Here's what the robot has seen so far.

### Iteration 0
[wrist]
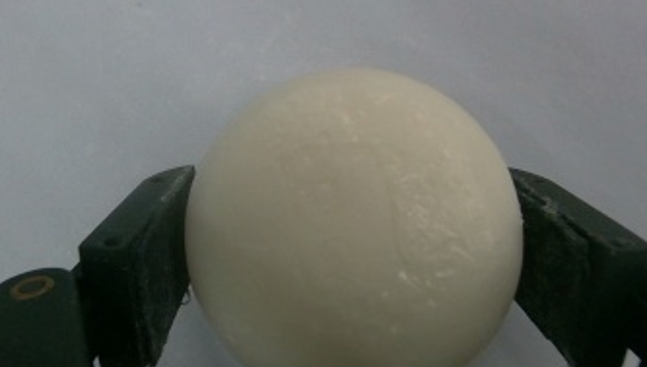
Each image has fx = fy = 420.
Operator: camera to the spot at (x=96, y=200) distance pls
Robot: Around 4.3 inches
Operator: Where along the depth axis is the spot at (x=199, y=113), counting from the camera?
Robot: Around 4.3 inches

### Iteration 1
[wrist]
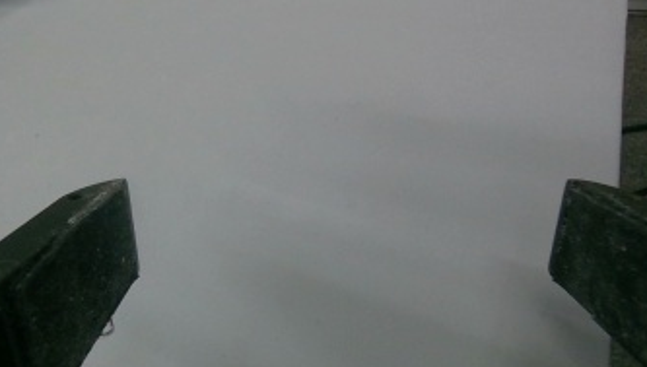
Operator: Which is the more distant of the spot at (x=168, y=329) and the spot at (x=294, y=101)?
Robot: The spot at (x=294, y=101)
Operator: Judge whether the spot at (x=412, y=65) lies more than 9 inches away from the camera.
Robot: No
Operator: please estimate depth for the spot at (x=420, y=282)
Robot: Around 4.4 inches
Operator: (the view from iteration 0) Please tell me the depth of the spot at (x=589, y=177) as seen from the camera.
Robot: Around 4.2 inches
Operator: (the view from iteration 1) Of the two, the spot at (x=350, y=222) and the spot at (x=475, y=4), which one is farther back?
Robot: The spot at (x=475, y=4)
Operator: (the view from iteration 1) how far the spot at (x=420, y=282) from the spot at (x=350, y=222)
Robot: Around 1.0 inches
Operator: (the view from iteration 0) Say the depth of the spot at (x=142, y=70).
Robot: Around 4.3 inches
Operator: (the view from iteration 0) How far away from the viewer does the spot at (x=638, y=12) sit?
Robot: Around 4.2 inches
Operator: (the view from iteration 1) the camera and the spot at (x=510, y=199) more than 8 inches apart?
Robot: No
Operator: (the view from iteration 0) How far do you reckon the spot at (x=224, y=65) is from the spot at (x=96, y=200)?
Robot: Around 1.9 inches
